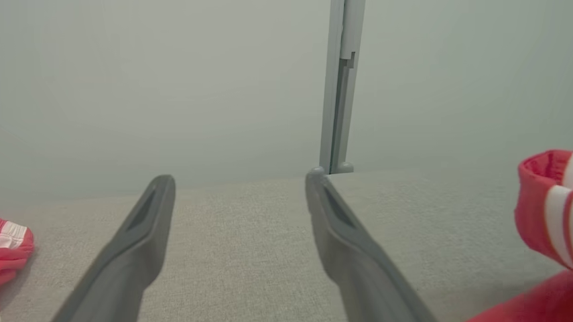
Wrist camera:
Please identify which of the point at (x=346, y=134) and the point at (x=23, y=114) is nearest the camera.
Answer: point at (x=23, y=114)
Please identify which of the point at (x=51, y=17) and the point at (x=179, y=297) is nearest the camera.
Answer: point at (x=179, y=297)
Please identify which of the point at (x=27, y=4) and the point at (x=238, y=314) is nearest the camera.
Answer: point at (x=238, y=314)
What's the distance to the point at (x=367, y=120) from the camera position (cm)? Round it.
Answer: 79
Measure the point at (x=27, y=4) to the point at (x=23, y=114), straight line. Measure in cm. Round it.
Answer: 20
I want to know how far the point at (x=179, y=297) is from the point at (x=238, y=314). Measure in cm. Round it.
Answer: 5
